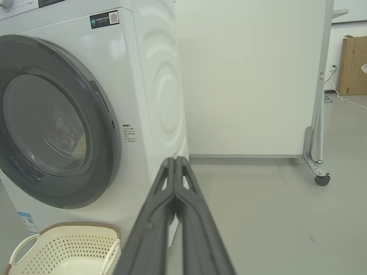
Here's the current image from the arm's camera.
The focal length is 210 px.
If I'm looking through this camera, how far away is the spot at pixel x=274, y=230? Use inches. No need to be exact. 28
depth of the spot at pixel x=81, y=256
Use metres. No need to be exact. 0.65
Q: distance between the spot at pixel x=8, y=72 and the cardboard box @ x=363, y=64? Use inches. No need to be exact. 131
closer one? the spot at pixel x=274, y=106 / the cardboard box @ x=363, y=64 spot at pixel x=274, y=106
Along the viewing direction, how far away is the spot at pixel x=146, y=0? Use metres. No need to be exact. 0.47
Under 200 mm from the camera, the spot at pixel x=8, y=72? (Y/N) N
